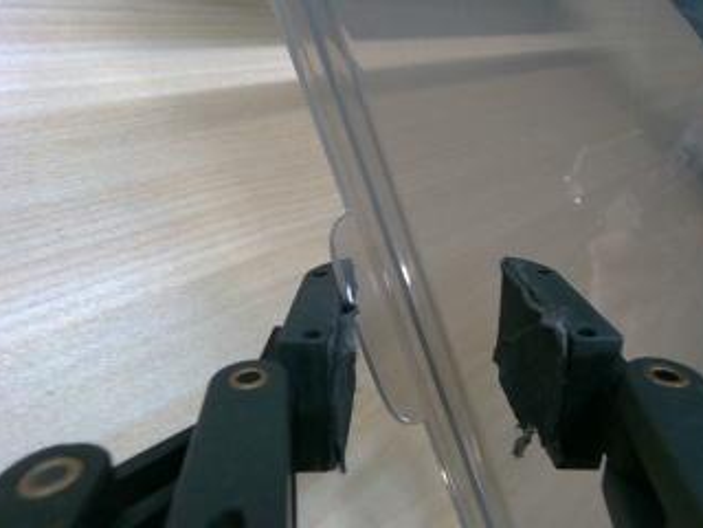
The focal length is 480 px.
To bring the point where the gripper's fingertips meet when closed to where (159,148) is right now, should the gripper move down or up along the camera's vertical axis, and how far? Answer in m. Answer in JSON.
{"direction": "up", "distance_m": 0.039}

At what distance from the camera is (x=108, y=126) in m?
0.132

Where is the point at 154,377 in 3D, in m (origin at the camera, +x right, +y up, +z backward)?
(-0.044, -0.025, -0.110)

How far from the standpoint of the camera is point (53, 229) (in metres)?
0.114

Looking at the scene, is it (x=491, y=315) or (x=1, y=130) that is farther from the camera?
(x=491, y=315)

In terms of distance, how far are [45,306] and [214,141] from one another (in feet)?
0.210

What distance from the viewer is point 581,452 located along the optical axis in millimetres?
73

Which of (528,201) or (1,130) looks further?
(528,201)

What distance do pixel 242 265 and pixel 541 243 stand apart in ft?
0.374

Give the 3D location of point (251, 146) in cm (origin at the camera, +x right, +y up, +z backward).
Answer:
(-3.0, 3.6, -14.9)

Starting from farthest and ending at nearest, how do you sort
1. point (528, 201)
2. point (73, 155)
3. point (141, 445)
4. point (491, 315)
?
point (528, 201) → point (491, 315) → point (73, 155) → point (141, 445)

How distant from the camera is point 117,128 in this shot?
0.133m

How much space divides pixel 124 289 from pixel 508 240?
0.124 m

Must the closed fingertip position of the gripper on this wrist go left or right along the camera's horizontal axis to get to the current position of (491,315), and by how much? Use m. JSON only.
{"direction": "right", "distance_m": 0.026}

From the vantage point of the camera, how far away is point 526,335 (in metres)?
0.083

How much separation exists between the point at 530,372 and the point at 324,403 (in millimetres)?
36

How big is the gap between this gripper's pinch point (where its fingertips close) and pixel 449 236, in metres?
0.048

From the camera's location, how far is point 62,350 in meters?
0.105

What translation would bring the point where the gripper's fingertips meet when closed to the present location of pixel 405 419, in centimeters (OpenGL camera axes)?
(-0.5, -3.1, -0.5)

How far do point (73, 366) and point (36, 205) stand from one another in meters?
0.039

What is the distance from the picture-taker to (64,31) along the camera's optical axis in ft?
0.455

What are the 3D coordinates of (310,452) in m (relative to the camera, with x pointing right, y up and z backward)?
(-0.006, -0.029, -0.075)

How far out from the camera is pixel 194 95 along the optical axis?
148mm

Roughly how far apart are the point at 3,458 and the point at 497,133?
0.183 meters

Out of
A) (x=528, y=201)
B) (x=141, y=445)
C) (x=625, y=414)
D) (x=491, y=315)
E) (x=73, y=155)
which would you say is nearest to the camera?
(x=625, y=414)

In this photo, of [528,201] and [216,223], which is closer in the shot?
[216,223]

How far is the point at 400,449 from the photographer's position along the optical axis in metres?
0.123
